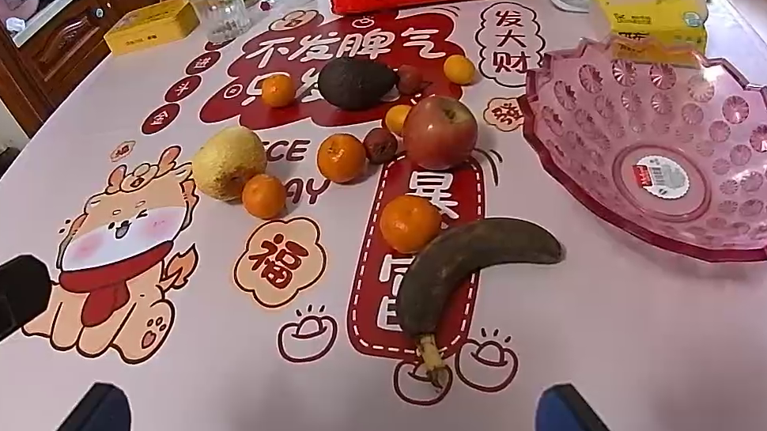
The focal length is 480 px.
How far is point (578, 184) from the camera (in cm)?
29.6
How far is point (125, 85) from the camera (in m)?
0.716
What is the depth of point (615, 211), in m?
0.273
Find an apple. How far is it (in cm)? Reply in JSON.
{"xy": [439, 135], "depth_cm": 38.7}
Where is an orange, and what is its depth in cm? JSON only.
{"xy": [408, 221], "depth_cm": 35.7}
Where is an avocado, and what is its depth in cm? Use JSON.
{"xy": [355, 85], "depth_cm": 47.6}
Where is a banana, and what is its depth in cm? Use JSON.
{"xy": [465, 249], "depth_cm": 33.7}
